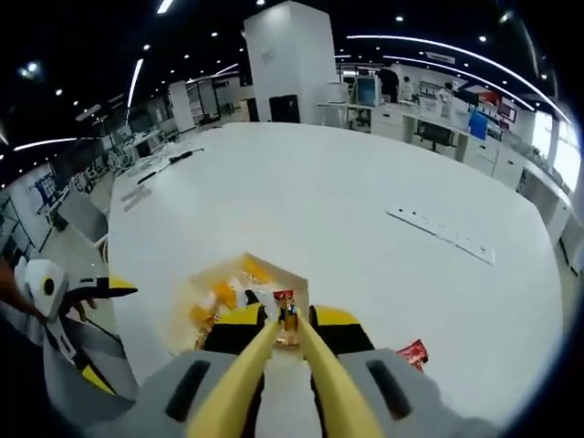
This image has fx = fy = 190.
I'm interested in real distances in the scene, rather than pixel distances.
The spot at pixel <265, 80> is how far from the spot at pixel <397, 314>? 3.32 m
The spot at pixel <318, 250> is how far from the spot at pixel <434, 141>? 3.14 m
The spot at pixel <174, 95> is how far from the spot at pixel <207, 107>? 1.27 m
